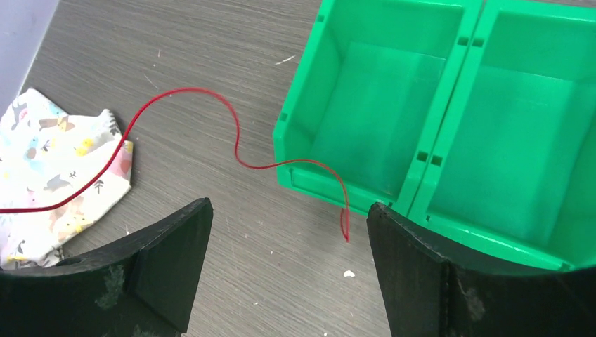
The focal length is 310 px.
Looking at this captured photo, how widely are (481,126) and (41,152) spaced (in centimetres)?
55.6

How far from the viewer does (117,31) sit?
43.9 centimetres

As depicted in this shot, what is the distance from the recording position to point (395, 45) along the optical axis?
298 millimetres

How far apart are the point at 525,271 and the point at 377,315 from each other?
244mm

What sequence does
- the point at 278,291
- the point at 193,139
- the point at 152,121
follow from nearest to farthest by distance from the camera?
the point at 278,291
the point at 193,139
the point at 152,121

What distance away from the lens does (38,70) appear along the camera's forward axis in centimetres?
48.5

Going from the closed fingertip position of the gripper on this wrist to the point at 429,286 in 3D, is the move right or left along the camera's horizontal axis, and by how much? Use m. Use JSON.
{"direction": "right", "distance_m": 0.040}

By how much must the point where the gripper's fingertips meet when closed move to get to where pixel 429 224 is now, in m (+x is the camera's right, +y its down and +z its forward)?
(0.109, 0.023, 0.088)

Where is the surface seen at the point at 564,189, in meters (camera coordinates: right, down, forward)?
(0.221, 0.014, 0.245)

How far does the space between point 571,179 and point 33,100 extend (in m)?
0.673

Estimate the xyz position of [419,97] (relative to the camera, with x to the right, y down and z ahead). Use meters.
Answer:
(0.120, -0.072, 0.292)

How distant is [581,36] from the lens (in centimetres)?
20.7

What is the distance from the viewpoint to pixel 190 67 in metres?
0.388

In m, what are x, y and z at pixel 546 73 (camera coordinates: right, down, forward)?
(0.215, -0.084, 0.256)

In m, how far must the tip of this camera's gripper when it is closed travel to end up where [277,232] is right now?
0.179

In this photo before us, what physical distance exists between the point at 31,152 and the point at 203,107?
0.289 meters

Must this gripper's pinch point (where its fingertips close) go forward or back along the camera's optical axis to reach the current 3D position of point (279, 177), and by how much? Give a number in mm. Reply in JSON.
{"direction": "forward", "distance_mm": 138}

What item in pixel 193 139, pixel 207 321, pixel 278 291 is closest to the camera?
pixel 278 291

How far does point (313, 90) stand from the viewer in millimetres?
273

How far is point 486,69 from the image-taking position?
0.276 m

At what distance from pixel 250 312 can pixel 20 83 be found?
54.5 centimetres

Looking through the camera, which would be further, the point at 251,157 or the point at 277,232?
the point at 251,157

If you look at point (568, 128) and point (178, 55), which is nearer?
point (568, 128)

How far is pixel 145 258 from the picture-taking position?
0.085 m

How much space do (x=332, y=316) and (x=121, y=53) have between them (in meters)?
0.442

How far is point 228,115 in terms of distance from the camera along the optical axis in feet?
1.182

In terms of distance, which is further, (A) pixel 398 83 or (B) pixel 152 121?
(B) pixel 152 121
